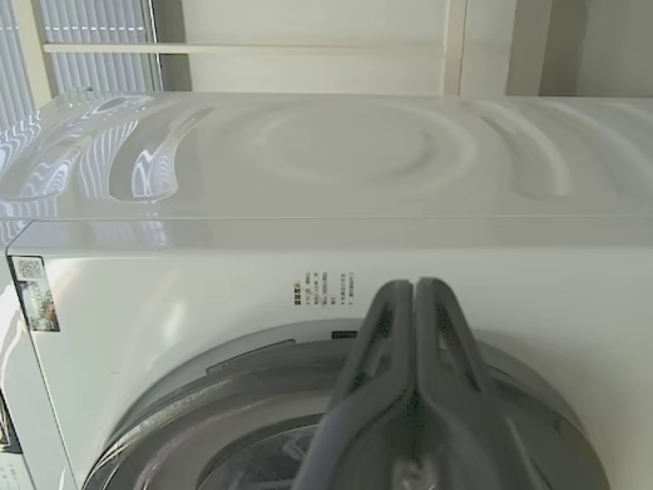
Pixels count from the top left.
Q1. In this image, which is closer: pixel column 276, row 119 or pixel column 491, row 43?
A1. Pixel column 276, row 119

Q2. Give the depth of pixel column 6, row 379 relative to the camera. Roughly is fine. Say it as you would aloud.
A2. Fifty centimetres

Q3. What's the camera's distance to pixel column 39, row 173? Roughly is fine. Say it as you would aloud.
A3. Fifty-four centimetres

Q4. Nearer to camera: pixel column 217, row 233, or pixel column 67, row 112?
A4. Pixel column 217, row 233

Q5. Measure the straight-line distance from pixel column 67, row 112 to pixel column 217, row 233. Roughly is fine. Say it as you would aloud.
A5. Thirty-two centimetres

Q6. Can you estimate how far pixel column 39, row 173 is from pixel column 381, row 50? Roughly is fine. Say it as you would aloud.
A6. Seventy-eight centimetres

